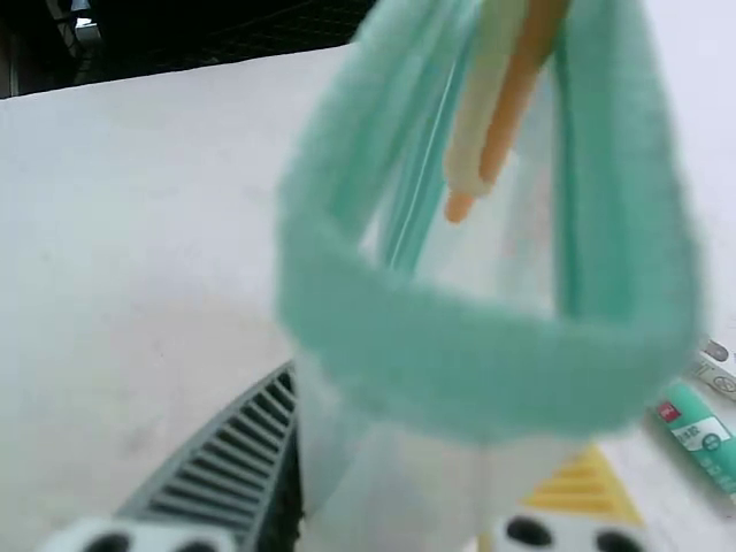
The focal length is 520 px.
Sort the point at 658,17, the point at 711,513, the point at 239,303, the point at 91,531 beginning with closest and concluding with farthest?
1. the point at 91,531
2. the point at 711,513
3. the point at 239,303
4. the point at 658,17

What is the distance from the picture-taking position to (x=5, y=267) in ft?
0.981

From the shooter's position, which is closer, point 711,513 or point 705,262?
point 711,513

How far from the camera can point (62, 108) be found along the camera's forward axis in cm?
38.1

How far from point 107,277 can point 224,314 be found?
7.4cm

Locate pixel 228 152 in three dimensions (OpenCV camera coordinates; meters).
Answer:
(-0.097, -0.085, 0.357)

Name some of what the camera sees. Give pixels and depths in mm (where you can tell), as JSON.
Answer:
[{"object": "mint-rimmed pouch", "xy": [460, 358]}, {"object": "green stick", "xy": [696, 431], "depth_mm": 230}, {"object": "table", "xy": [139, 230], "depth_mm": 316}]

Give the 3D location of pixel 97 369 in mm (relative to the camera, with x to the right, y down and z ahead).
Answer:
(-136, 46, 262)

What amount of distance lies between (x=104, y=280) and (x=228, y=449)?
23.9cm

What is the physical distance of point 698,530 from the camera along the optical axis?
0.719 ft

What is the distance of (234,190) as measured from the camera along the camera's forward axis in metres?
0.336

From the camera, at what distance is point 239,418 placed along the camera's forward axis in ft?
0.326

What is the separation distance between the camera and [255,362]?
10.39 inches

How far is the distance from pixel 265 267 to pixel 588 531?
0.249m

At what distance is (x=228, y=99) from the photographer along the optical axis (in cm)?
38.9

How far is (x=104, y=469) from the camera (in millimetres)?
233

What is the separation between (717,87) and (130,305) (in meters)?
0.452

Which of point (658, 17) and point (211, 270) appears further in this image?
point (658, 17)
